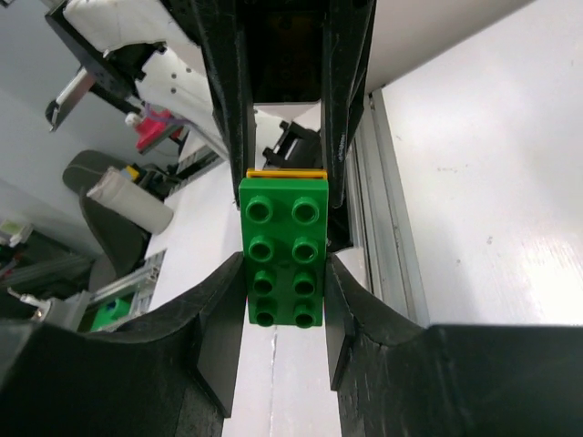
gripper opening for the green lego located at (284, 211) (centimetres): 3.1
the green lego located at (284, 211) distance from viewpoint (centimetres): 12.8
